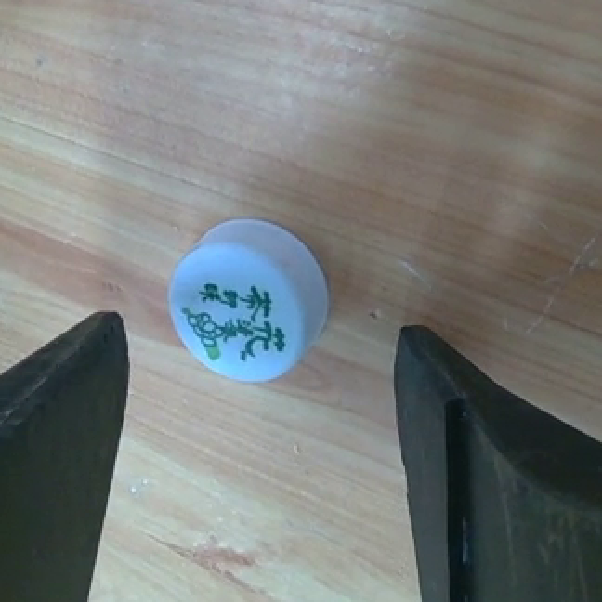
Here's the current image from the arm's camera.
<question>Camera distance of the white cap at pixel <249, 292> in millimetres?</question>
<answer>146 mm</answer>
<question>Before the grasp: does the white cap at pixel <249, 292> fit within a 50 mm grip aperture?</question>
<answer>Yes</answer>
